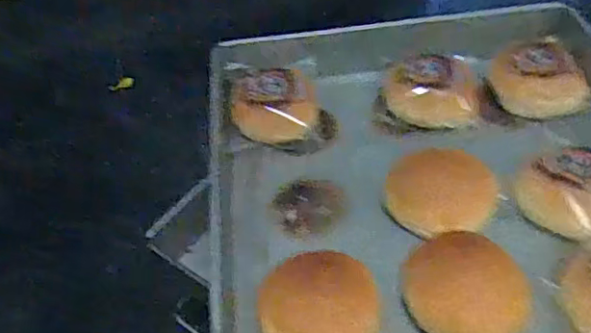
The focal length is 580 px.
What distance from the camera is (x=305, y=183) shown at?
1.940 feet

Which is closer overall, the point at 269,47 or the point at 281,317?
the point at 281,317

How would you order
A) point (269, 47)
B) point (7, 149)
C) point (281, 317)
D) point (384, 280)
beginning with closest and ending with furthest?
point (281, 317) < point (384, 280) < point (269, 47) < point (7, 149)

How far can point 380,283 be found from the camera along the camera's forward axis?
0.496m

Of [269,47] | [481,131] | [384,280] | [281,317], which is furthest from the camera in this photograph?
[269,47]

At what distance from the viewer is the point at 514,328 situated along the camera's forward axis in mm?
457

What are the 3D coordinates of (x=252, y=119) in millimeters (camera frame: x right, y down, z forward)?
(-46, -50, 628)

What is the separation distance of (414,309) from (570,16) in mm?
393

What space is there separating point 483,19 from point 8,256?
0.968 meters

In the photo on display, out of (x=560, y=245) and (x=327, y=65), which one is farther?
(x=327, y=65)

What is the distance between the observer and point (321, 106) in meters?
0.658

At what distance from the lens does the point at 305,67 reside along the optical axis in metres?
0.688

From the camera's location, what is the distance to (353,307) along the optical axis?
1.545ft

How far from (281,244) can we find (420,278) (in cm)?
13.2

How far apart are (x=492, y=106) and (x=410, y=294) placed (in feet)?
0.858

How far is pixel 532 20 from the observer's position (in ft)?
2.201

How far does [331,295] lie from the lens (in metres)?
0.469

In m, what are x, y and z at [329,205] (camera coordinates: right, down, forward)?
(0.033, 0.038, 0.571)

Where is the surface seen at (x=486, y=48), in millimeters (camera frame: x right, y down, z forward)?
(226, -140, 691)

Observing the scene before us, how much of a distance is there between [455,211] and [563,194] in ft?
0.301

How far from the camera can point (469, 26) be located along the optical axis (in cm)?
69.3

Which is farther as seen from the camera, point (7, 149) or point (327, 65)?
point (7, 149)

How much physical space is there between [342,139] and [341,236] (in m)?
0.125
